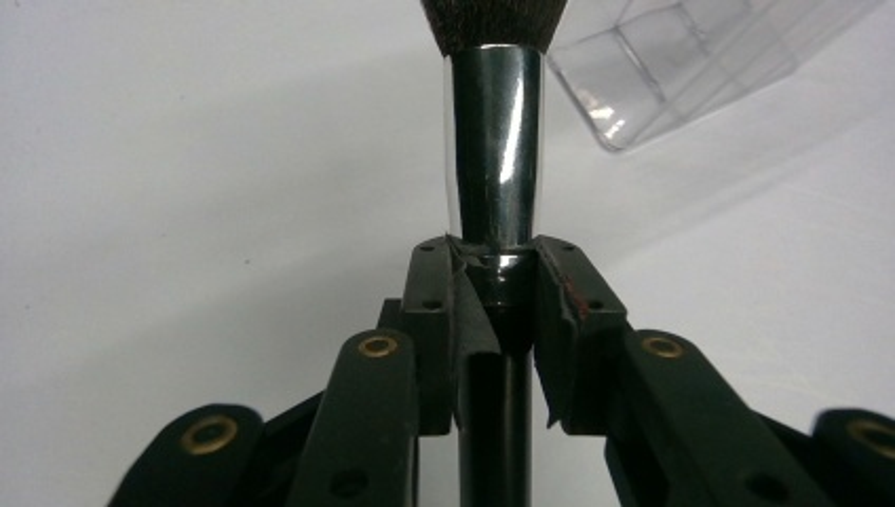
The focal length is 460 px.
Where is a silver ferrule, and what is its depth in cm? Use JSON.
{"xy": [492, 72], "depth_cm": 8.0}
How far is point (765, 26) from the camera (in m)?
0.164
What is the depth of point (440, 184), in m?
0.186
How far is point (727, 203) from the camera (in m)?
0.206
